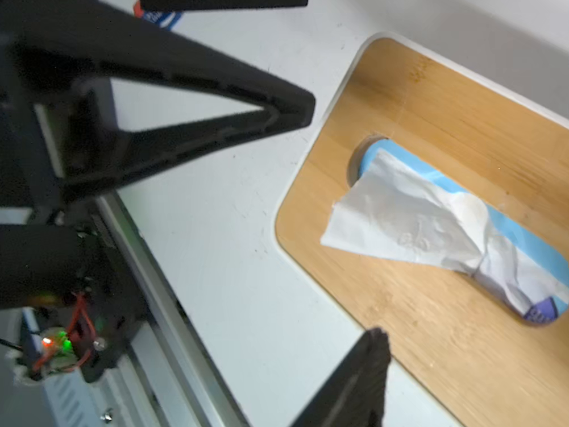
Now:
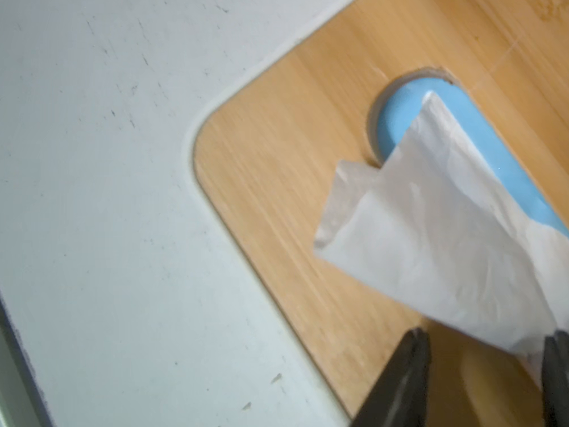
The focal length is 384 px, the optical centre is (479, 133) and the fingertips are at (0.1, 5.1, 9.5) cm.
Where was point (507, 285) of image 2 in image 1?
[434, 231]
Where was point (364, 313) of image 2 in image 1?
[370, 280]
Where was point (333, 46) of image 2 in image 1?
[322, 148]
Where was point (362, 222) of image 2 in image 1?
[337, 219]
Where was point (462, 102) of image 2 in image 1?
[392, 146]
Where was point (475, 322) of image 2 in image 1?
[412, 253]
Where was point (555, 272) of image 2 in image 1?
[467, 216]
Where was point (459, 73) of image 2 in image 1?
[383, 131]
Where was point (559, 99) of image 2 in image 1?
[436, 119]
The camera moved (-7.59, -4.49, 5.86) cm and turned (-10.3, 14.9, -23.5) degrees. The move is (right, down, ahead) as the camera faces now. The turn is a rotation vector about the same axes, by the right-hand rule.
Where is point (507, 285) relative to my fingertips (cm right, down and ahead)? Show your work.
Match in image 1: (434, 231)
Lens distortion: small
Corrected for the turn = (434, 231) rotated by (10.3, -14.9, 23.5) degrees = (308, 118)
Parallax in x = 308 - 507 = -199 px
Pixels from centre = 308 - 479 = -171 px
Depth = (focal length · move right - pixels from centre · move ahead) / parallax = (384 · (-7.59) - (-171) · 5.86) / (-199) = (-2914.56 - (-1002.06)) / (-199) = -1912.5 / (-199) = 9.6 cm
Right of the camera ≈ 0.7 cm
Down from the camera ≈ 3.5 cm
From the fingertips = (right, down, depth) - fingertips = (0.7, 3.5, 9.6) - (0.1, 5.1, 9.5) = (0.6, -1.6, 0.1) cm
Between the fingers? maybe
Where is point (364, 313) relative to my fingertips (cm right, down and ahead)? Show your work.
Match in image 1: (370, 280)
Lens distortion: small
Corrected for the turn = (370, 280) rotated by (10.3, -14.9, 23.5) degrees = (218, 140)
Parallax in y = 140 - 313 = -173 px
Pixels from centre = 140 - 133 = 7 px
Depth = (focal length · move down - pixels from centre · move ahead) / parallax = (384 · (-4.49) - 7 · 5.86) / (-173) = (-1724.16 - 41.02) / (-173) = -1765.18 / (-173) = 10.2 cm
Right of the camera ≈ -3.1 cm
Down from the camera ≈ 4.5 cm
From the fingertips = (right, down, depth) - fingertips = (-3.1, 4.5, 10.2) - (0.1, 5.1, 9.5) = (-3.2, -0.6, 0.7) cm
Between the fingers? maybe
